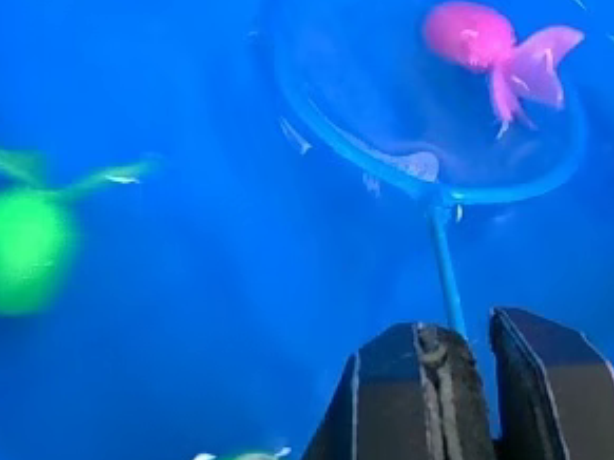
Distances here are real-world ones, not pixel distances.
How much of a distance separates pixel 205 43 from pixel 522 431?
14.3cm

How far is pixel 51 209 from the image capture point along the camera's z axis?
15.9cm

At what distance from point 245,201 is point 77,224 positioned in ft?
0.11

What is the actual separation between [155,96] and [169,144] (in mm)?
13

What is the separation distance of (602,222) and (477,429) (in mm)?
135

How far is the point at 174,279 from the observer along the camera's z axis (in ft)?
0.53

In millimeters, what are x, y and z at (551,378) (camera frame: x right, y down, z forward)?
(21, 13, 69)

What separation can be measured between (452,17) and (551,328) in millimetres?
137

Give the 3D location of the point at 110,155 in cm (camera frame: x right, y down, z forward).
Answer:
(-3.9, -1.5, 17.3)

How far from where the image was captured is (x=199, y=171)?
17.5 cm

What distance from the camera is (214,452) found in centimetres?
14.7

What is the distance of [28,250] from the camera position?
153 mm

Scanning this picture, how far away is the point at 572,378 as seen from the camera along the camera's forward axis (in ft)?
0.23

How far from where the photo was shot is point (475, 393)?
7.3 cm

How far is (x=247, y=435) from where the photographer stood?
15.1cm

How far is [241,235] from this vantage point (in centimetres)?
17.0

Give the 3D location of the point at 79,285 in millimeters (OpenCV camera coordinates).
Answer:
(-41, 10, 157)

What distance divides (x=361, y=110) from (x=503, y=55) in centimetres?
4.1
